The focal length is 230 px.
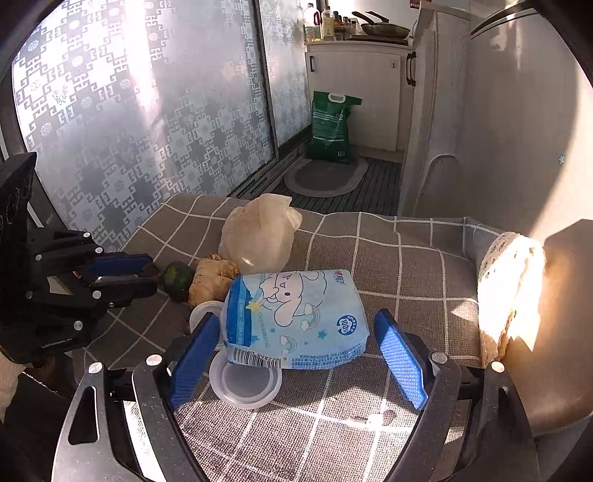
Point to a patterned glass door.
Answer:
[130, 111]

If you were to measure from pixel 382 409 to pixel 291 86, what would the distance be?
1368 millimetres

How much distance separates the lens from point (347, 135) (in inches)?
44.84

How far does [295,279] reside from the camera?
13.2 cm

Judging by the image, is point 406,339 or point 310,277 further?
point 310,277

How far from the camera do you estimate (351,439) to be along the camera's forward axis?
8.1 cm

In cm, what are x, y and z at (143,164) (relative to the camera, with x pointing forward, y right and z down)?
(45.7, -39.2, -22.1)

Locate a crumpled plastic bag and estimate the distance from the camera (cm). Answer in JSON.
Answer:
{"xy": [259, 237], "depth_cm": 15.2}

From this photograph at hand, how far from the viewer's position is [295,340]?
0.343ft

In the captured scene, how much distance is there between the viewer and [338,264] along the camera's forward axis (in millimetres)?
153

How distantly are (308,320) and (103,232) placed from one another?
55.7 cm

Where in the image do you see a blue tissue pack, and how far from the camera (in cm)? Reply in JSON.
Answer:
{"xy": [297, 315], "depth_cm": 11.4}

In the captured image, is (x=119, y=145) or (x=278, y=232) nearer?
(x=278, y=232)

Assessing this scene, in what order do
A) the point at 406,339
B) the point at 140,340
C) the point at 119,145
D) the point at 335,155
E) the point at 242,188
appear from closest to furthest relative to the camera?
the point at 406,339 < the point at 140,340 < the point at 119,145 < the point at 242,188 < the point at 335,155

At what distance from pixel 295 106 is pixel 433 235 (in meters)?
1.277

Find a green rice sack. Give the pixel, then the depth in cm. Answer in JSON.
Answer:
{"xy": [332, 126], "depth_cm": 111.2}

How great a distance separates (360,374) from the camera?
0.107 m

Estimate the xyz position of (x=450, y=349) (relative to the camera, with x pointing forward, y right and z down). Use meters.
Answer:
(0.097, 0.087, 0.056)

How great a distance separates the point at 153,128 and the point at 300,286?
0.594 meters

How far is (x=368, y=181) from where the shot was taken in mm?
1072

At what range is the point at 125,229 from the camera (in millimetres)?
462
